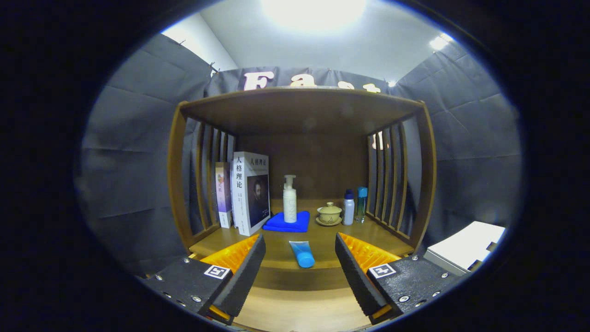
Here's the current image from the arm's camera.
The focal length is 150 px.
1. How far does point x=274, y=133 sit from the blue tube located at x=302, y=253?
483mm
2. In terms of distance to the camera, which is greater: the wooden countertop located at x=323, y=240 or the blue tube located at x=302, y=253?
the wooden countertop
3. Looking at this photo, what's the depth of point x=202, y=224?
337mm
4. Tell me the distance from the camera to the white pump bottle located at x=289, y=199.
487mm
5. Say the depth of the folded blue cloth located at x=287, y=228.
437mm
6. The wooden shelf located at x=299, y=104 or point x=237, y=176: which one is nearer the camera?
the wooden shelf located at x=299, y=104
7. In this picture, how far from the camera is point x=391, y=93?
1160mm
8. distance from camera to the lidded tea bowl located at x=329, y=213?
456mm
